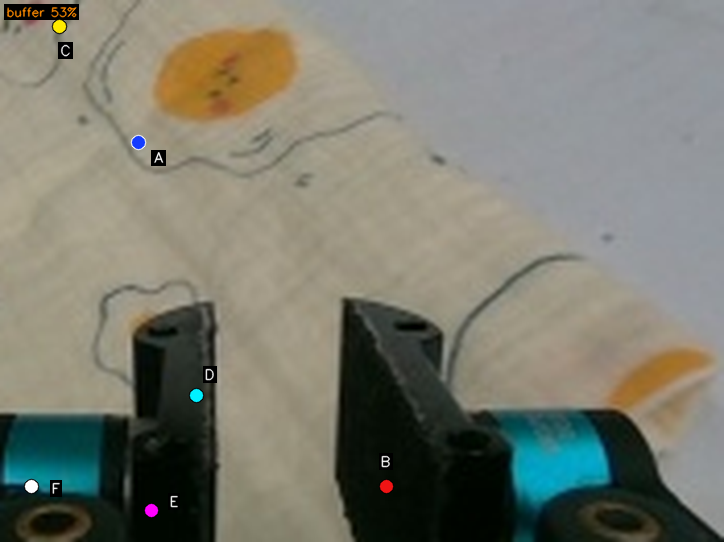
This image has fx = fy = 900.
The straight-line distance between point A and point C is 61 millimeters.
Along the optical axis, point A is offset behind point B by 143 millimeters.
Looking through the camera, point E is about 73 millimeters away.
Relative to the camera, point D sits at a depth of 82 millimeters.
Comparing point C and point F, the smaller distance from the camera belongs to point F.
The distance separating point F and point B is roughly 35 millimeters.
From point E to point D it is 13 millimeters.
